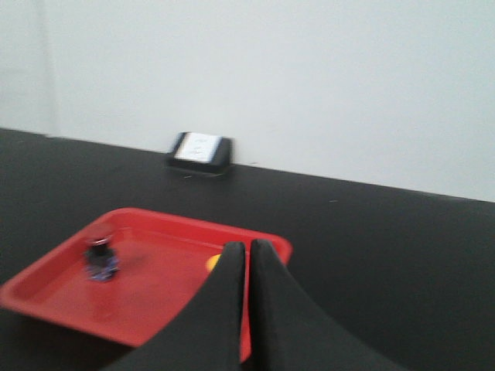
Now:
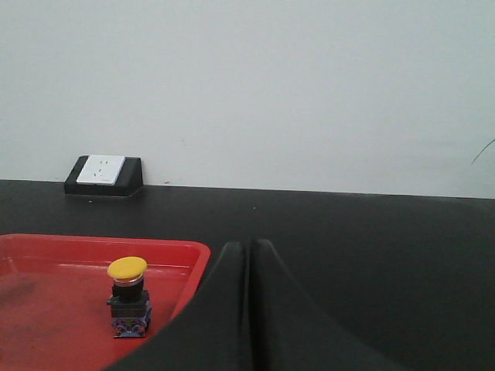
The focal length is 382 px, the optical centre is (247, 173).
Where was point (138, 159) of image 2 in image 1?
[230, 139]
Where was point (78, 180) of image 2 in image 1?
[180, 156]
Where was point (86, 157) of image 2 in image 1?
[186, 133]
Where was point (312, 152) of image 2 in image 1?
[399, 149]
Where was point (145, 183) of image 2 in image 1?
[234, 162]
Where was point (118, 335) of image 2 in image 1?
hidden
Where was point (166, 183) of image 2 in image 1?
[253, 164]
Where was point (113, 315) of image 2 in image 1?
hidden
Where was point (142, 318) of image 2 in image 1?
hidden
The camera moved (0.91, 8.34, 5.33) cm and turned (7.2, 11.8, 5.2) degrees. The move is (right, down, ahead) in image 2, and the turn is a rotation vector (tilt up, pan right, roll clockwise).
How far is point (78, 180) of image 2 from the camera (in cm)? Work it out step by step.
Same point in image 1: (180, 156)
Lens distortion: small
Corrected for the turn = (180, 156) rotated by (-7.2, -11.8, -5.2) degrees = (95, 215)
Disparity in y = 215 - 180 = 35 px
Pixels from centre = 215 - 173 = 42 px
Depth = (focal length * move down - pixels from centre * move ahead) / disparity = (382 * 8.34 - 42 * 5.33) / 35 = (3185.88 - 223.86) / 35 = 2962.02 / 35 = 84.6 cm
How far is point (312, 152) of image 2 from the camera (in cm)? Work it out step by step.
Same point in image 1: (399, 149)
Lens distortion: small
Corrected for the turn = (399, 149) rotated by (-7.2, -11.8, -5.2) degrees = (313, 188)
Disparity in y = 188 - 152 = 36 px
Pixels from centre = 188 - 173 = 15 px
Depth = (focal length * move down - pixels from centre * move ahead) / disparity = (382 * 8.34 - 15 * 5.33) / 36 = (3185.88 - 79.95) / 36 = 3105.93 / 36 = 86.3 cm
